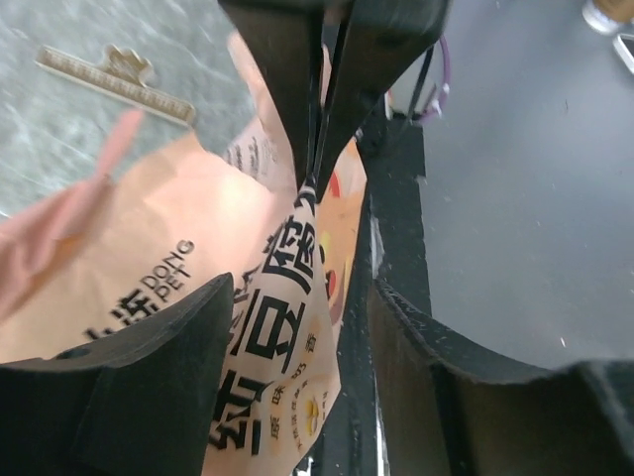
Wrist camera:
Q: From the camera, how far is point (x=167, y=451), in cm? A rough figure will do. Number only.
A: 9
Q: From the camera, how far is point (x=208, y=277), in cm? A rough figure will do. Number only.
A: 18
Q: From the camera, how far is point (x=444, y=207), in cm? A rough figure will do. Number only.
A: 39
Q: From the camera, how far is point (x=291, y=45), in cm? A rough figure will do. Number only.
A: 10
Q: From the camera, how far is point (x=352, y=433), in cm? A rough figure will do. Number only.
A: 29
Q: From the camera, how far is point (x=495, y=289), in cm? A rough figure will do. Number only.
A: 37
